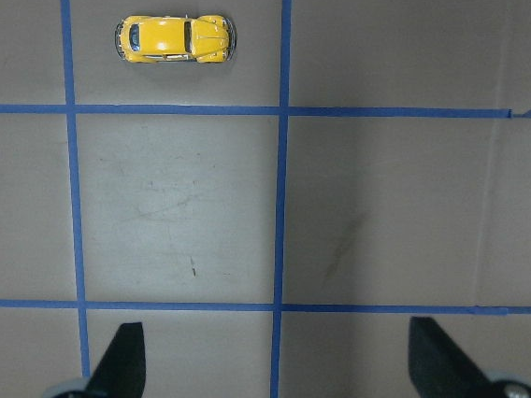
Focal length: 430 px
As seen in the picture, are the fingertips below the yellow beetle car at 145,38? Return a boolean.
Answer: True.
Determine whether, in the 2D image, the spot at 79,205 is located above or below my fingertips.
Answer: The spot at 79,205 appears above the fingertips in the 2D image.
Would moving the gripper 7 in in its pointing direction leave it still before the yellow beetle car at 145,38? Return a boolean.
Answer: true
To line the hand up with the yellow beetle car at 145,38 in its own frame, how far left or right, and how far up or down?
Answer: Aligning the claw with the yellow beetle car at 145,38 in gripper coordinates takes 110 mm to the left and 163 mm up.
